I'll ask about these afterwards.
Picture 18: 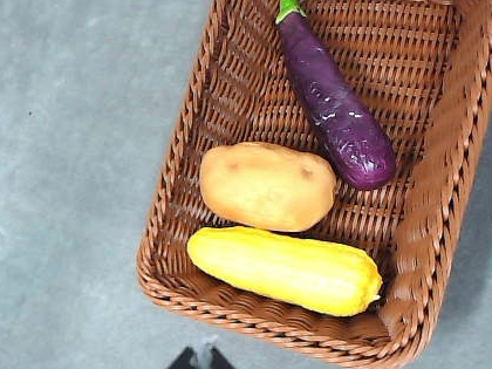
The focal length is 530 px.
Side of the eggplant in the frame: right.
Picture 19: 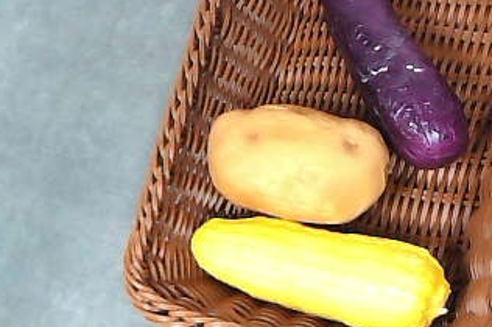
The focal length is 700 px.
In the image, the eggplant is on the right.
